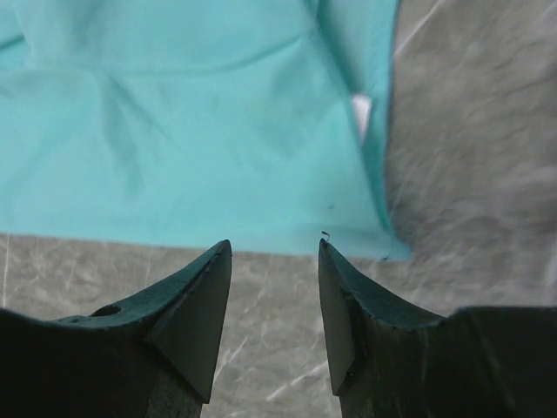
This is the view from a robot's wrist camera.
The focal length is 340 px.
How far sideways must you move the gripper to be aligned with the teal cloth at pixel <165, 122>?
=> Probably 73 mm left.
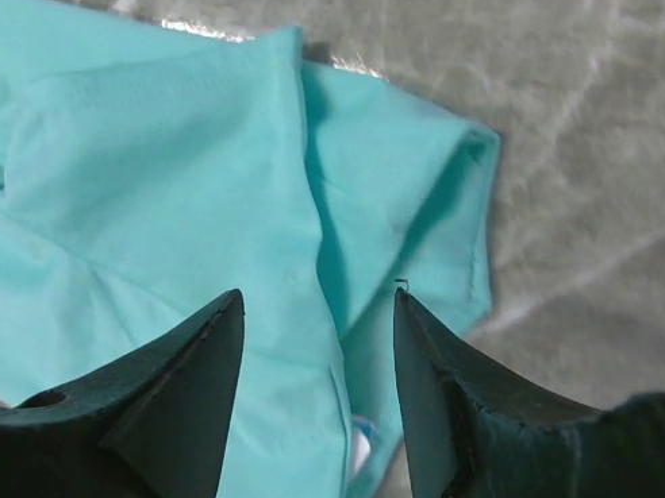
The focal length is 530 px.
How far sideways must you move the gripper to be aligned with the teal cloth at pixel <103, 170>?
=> Probably 98 mm left.
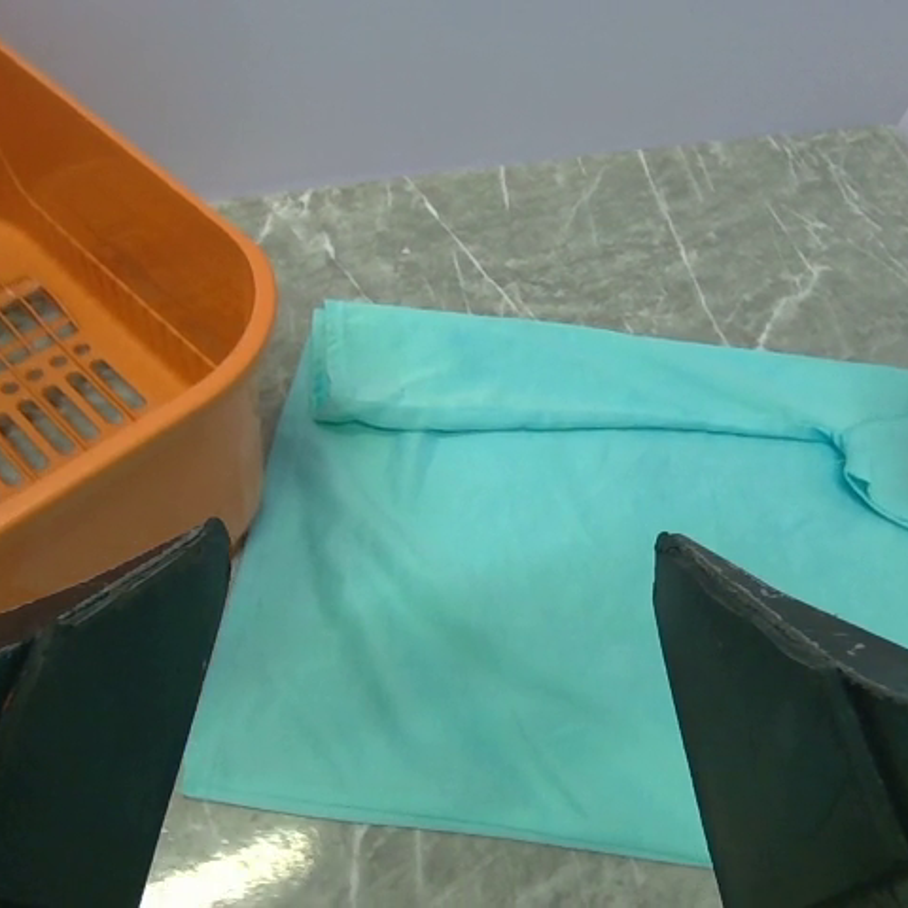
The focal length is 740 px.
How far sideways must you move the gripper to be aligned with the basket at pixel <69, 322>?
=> Probably 259 mm left.
